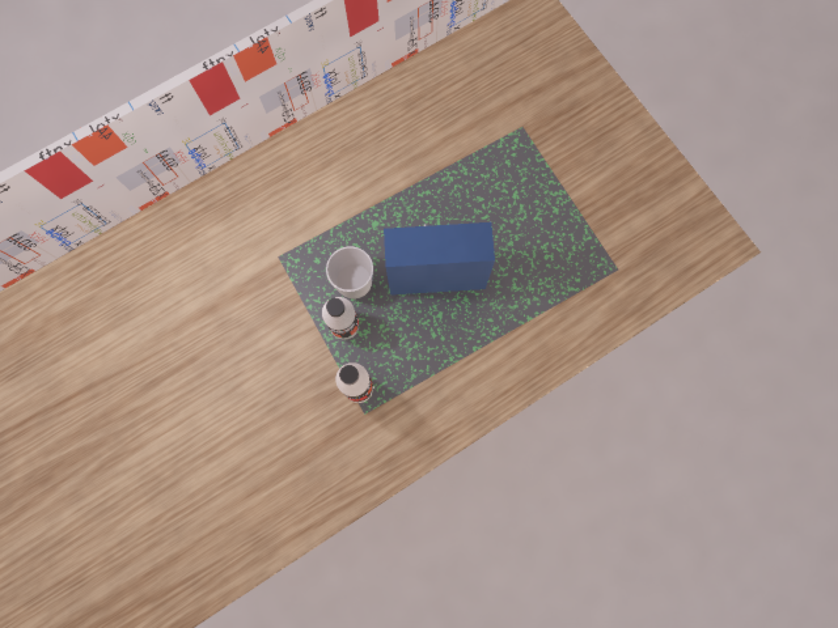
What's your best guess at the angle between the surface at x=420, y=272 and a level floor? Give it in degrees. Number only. 90
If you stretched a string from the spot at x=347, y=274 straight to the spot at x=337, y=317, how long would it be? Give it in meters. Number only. 0.157
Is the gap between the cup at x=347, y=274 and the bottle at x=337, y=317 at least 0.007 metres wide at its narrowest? Yes
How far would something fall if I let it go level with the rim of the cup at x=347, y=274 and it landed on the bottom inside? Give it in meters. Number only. 0.074
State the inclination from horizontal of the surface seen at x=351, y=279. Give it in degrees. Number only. 0
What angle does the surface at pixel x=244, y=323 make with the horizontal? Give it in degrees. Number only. 0
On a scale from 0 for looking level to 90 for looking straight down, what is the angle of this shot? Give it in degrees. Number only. 77
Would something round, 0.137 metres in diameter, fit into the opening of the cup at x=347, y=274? No
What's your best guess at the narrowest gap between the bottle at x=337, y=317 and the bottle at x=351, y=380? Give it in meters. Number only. 0.065
